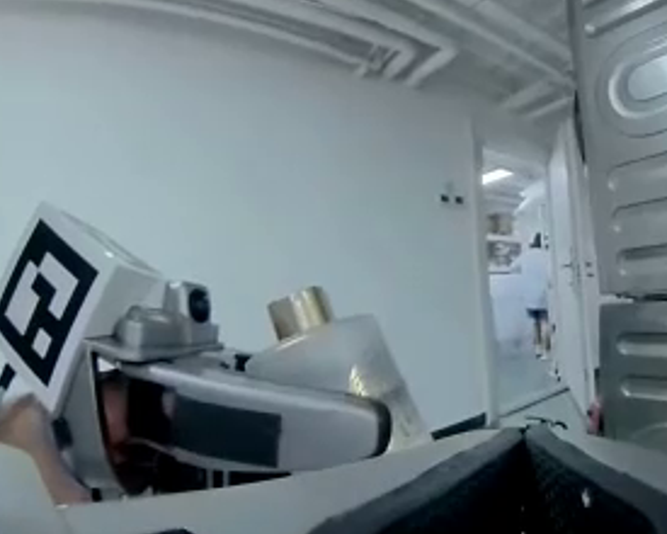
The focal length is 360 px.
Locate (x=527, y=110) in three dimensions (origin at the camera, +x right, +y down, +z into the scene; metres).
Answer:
(1.395, -1.245, 2.409)

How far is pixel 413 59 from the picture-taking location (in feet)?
6.325

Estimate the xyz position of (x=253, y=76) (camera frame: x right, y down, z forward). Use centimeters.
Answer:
(-46.3, -93.6, 188.5)

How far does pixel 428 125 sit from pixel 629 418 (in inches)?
80.80

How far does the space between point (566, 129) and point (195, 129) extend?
8.115 feet

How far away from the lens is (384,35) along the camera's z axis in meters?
1.781

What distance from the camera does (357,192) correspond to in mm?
2018

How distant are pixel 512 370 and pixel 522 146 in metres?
2.161

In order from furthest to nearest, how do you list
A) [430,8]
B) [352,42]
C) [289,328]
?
[352,42] → [430,8] → [289,328]

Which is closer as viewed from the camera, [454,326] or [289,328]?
[289,328]

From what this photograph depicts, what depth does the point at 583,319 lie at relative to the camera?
2.243 metres

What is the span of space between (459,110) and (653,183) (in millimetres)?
2010

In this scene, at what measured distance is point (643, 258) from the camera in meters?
0.515

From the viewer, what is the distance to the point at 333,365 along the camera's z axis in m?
0.154

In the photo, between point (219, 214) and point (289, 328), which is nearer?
point (289, 328)

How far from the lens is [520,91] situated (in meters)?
2.262

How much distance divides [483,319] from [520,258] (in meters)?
2.528

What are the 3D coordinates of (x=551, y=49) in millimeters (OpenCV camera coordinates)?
(1141, -1305, 1662)

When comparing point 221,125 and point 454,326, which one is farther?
point 454,326

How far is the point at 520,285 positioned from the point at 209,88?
158.49 inches

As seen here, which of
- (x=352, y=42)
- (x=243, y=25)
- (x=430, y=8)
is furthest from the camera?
(x=352, y=42)

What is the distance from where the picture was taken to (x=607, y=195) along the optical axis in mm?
590

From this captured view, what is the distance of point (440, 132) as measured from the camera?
2.209m
